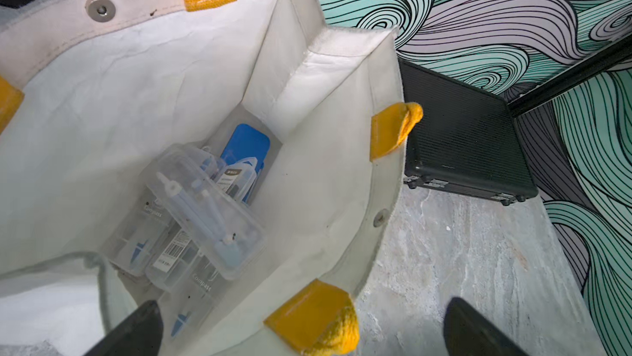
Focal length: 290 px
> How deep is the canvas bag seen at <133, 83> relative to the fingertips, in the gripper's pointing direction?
15.2 centimeters
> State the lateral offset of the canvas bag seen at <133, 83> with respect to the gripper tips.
left 12.9 centimeters
